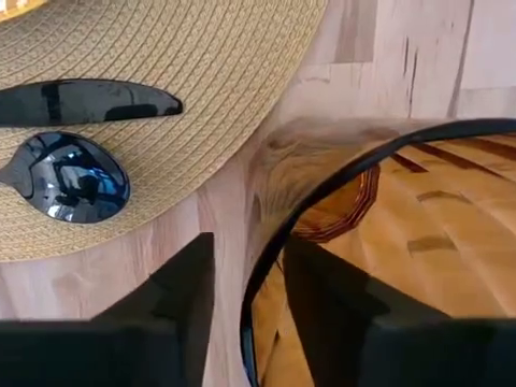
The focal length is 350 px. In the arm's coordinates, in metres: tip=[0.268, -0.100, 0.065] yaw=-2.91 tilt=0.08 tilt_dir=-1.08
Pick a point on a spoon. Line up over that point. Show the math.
Spoon: pixel (73, 177)
Going straight down, the gripper lands at: (238, 190)
Gap right in the image ≈ -0.074 m
Gap up in the image ≈ 0.011 m
Image right, in the arm's axes = (cos(yaw), sin(yaw)) = (cos(-2.91), sin(-2.91)) = (-0.973, -0.230)
Image up, in the arm's axes = (-sin(yaw), cos(yaw)) = (0.230, -0.973)
Move = gap right × image right + gap up × image up = -0.074 × (-0.973, -0.230) + 0.011 × (0.230, -0.973) = (0.075, 0.006) m
Target = tip + move = (0.268, -0.100) + (0.075, 0.006) = (0.343, -0.094) m
Length of the move = √(0.075² + 0.006²) = 0.075 m
Lined up already (within 0.02 m)? 0.075 ≥ 0.02, so no
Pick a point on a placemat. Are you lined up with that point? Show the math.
Placemat: pixel (197, 161)
Going straight down, the gripper lands at: (238, 190)
Gap right in the image ≈ -0.021 m
Gap up in the image ≈ 0.015 m
Image right, in the arm's axes = (cos(yaw), sin(yaw)) = (cos(-2.91), sin(-2.91)) = (-0.973, -0.230)
Image up, in the arm's axes = (-sin(yaw), cos(yaw)) = (0.230, -0.973)
Move = gap right × image right + gap up × image up = -0.021 × (-0.973, -0.230) + 0.015 × (0.230, -0.973) = (0.024, -0.010) m
Target = tip + move = (0.268, -0.100) + (0.024, -0.010) = (0.292, -0.110) m
Length of the move = √(0.024² + (-0.010)²) = 0.026 m
Lined up (within 0.02 m)? 0.026 ≥ 0.02, so no
